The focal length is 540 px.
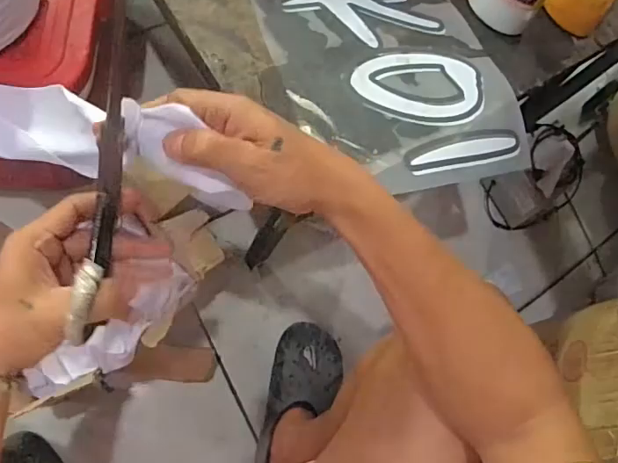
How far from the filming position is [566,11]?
2.101 ft

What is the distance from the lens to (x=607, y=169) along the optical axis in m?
1.110

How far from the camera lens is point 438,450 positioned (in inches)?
16.62

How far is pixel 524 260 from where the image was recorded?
980 mm

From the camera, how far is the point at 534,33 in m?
0.644

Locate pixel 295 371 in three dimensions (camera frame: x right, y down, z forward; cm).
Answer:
(-1.5, 20.7, 78.6)

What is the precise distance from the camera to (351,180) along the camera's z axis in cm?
33.8

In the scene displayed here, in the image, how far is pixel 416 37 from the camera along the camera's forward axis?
0.618 meters

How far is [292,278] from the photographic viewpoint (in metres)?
0.874

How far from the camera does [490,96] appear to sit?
1.966 feet
